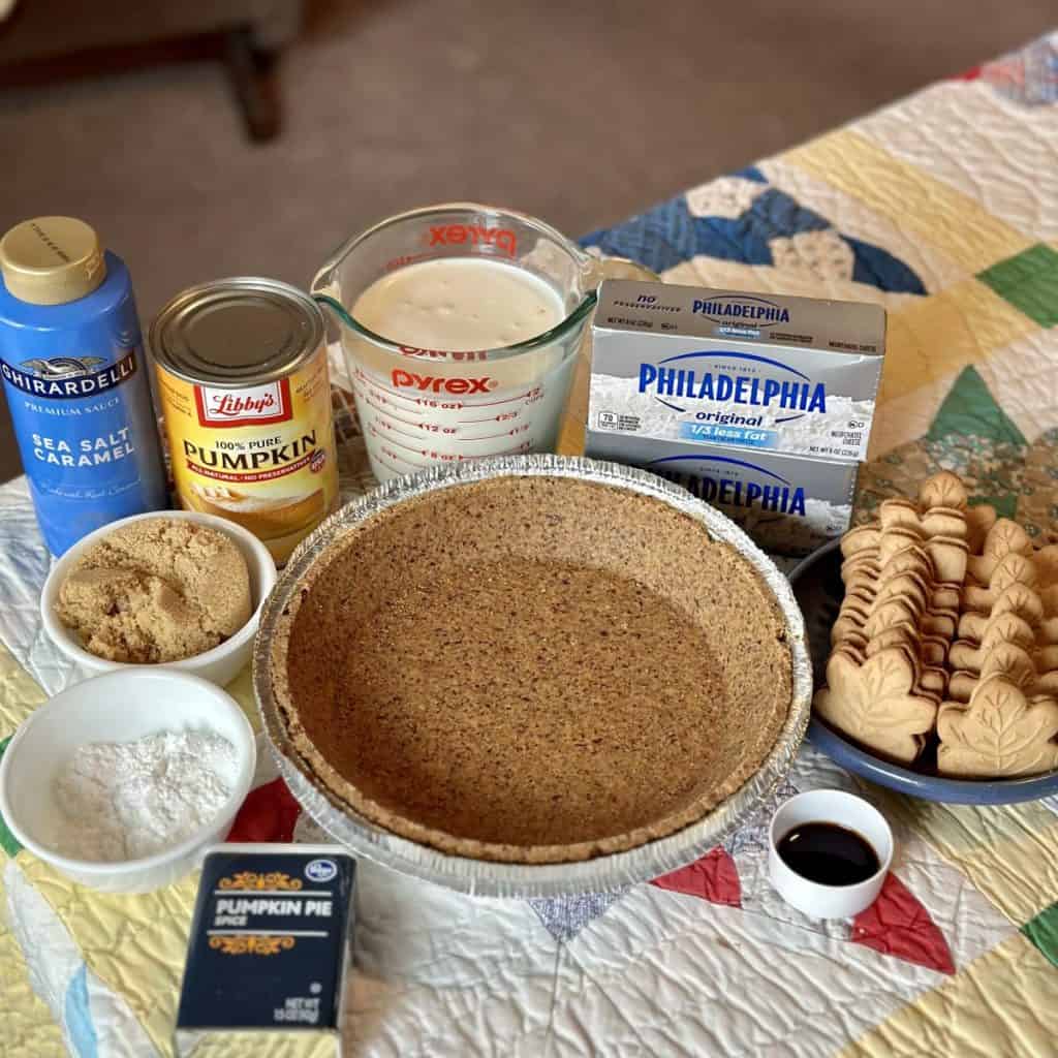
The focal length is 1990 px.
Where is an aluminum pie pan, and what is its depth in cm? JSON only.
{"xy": [528, 874], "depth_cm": 73.7}
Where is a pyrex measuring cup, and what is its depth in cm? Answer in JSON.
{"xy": [458, 380], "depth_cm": 87.0}
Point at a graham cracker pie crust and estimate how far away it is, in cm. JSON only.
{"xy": [532, 671], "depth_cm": 84.2}
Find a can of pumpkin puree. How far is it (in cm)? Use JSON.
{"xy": [248, 406], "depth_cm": 84.4}
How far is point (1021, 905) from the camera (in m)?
0.799
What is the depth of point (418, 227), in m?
0.938
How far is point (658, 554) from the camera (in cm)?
87.1
